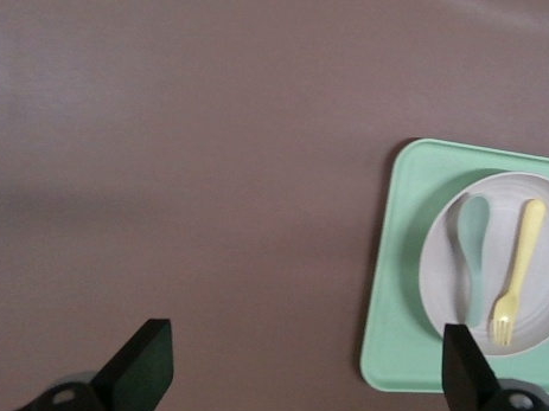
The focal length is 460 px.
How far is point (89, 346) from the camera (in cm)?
41.3
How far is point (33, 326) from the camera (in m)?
0.401
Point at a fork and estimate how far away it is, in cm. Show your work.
Position in the image: (505, 309)
Edges: (497, 344), (535, 200)
Apparent span = sqrt((535 - 497)^2 + (344 - 200)^2) = 149 px
Real span: about 15.7 cm
Depth = focal length * real span / apparent span = 460 * 15.7 / 149 = 48.5 cm
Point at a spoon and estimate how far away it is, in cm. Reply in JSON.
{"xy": [473, 212], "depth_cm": 45.5}
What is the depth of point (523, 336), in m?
0.490
